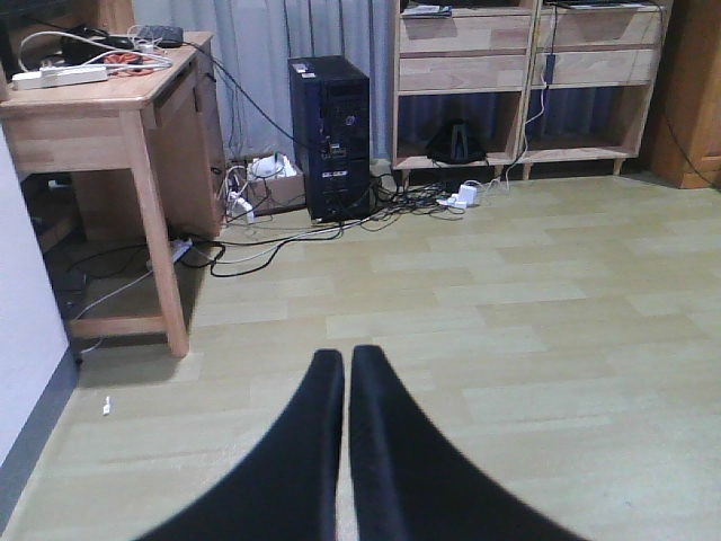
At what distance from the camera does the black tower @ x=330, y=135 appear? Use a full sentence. From the lens, the black tower @ x=330, y=135 is about 217.3 centimetres away.
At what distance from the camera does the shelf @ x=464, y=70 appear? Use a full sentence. From the lens, the shelf @ x=464, y=70 is about 240.8 centimetres away.
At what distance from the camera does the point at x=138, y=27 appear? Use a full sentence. From the lens, the point at x=138, y=27 is about 224.9 centimetres away.
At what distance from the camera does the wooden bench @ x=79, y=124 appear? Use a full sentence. From the lens, the wooden bench @ x=79, y=124 is about 125.8 centimetres away.
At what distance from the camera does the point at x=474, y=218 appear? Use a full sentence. From the lens, the point at x=474, y=218 is about 235.7 centimetres away.
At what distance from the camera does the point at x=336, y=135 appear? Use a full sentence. From the lens, the point at x=336, y=135 is about 217.7 centimetres away.
